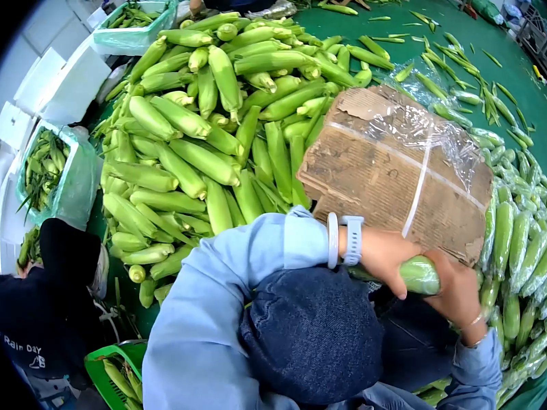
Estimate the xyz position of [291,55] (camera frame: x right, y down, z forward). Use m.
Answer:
(0.039, -0.408, 0.466)

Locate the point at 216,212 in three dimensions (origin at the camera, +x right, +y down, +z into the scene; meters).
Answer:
(-0.144, 0.018, 0.515)

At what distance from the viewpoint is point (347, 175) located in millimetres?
378

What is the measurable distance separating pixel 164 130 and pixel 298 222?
1.312 feet

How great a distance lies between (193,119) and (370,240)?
480mm

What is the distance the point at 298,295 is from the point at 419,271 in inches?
7.56

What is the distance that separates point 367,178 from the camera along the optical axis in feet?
1.217

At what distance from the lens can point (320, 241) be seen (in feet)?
0.756

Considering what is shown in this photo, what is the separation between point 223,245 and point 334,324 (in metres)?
0.175

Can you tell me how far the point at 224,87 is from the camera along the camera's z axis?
0.461m

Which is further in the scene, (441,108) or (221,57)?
(441,108)

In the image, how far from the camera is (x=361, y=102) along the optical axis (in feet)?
1.331

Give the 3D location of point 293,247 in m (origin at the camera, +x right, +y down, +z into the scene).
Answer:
(0.022, 0.048, 0.232)

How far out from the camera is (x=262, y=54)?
452mm

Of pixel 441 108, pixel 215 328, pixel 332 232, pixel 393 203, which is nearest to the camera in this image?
pixel 215 328

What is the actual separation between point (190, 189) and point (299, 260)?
36.5 centimetres

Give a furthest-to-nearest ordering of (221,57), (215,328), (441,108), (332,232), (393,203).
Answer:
(441,108) > (221,57) > (393,203) > (332,232) > (215,328)

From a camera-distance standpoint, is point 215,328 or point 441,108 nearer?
point 215,328

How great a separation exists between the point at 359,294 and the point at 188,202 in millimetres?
458

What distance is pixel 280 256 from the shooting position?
23.8 cm

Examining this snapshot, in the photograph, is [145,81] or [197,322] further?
[145,81]

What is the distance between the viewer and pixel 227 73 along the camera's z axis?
1.489 feet

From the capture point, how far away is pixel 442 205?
33.2cm
